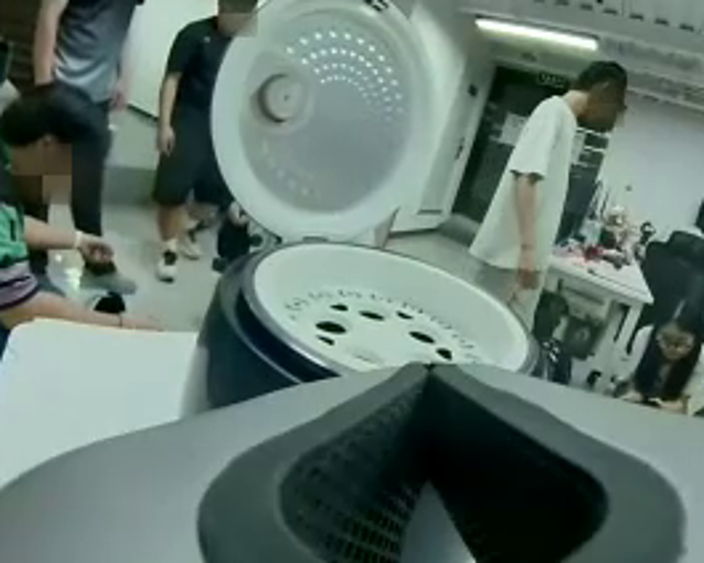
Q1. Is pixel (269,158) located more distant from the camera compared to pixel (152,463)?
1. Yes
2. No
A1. 1

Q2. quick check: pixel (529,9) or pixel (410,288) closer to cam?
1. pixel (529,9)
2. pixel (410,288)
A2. 2

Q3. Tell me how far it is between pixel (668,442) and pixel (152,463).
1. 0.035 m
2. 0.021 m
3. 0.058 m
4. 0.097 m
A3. 4

